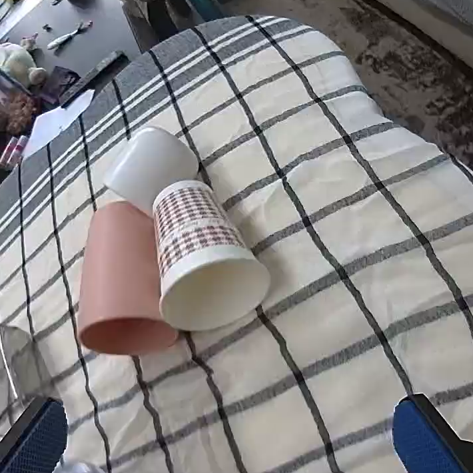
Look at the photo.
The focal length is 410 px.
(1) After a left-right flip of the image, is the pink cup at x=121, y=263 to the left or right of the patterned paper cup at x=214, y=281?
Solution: right
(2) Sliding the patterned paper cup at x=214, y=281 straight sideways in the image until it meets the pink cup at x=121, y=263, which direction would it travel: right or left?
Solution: left
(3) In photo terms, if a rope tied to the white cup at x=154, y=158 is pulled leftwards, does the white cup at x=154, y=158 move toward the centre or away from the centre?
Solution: away from the centre
